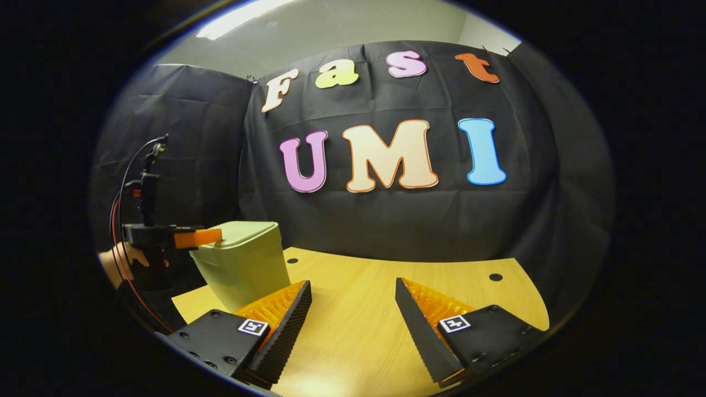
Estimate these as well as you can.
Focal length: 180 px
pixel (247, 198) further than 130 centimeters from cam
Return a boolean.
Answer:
False
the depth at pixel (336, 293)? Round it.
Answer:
Around 50 centimeters
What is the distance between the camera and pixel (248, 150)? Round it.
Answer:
Around 97 centimeters
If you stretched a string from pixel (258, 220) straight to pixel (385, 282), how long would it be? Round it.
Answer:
Around 89 centimeters
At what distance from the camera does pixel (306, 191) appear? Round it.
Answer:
Around 84 centimeters
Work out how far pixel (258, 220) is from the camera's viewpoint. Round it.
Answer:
Around 102 centimeters
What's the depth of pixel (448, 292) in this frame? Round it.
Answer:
Around 42 centimeters
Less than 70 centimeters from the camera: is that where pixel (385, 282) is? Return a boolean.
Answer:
True
